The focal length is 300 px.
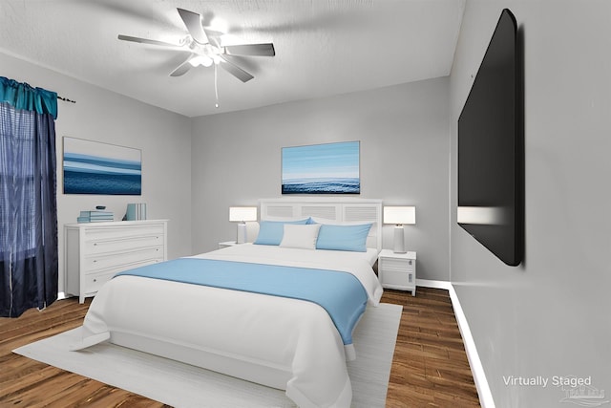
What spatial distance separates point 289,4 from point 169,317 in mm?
2532

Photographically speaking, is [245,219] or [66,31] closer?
[66,31]

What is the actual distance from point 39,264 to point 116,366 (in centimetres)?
211

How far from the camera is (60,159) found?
3688mm

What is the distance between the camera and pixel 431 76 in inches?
152

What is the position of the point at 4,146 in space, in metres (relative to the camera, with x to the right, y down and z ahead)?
(-3.10, -0.59, 3.09)

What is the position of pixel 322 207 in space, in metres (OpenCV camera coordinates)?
(0.25, 0.06, 4.45)

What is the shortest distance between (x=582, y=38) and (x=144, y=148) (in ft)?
17.0

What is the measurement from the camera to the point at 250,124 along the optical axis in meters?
5.08

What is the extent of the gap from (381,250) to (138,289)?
2.86m

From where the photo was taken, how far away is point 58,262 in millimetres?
3596

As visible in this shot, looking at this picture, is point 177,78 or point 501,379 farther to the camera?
point 177,78

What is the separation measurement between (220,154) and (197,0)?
318cm

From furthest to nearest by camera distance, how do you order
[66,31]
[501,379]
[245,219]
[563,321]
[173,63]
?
[245,219] → [173,63] → [66,31] → [501,379] → [563,321]

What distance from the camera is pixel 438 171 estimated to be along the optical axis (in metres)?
3.88

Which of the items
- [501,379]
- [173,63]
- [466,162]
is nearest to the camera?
[501,379]

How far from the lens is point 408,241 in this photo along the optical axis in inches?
160

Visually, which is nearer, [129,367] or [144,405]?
[144,405]

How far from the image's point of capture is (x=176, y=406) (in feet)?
5.56

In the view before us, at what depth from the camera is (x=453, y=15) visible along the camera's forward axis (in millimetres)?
2561

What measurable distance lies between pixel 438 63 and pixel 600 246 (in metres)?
3.49

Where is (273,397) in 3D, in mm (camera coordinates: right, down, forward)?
(-189, 1147, 1773)

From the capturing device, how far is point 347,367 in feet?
6.90
